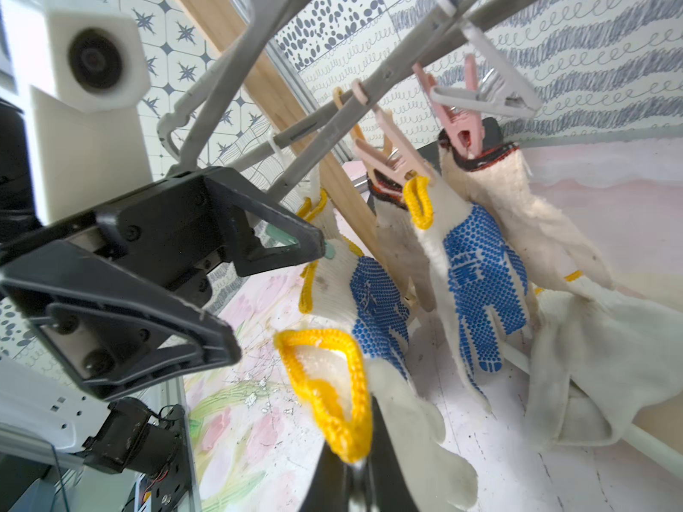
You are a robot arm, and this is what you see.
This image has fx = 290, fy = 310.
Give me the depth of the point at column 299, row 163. Roughly 18.0 centimetres.
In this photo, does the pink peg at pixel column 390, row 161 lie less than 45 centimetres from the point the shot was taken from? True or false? True.
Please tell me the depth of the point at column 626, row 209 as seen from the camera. Roughly 30.7 centimetres.
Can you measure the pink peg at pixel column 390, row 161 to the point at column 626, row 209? Roughly 31.2 centimetres.
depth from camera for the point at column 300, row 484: Roughly 35.3 centimetres.
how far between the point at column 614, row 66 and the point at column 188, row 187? Roughly 49.6 centimetres.
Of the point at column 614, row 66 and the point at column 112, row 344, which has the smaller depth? The point at column 112, row 344.
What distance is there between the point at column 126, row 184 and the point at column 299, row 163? Roughly 9.0 centimetres.
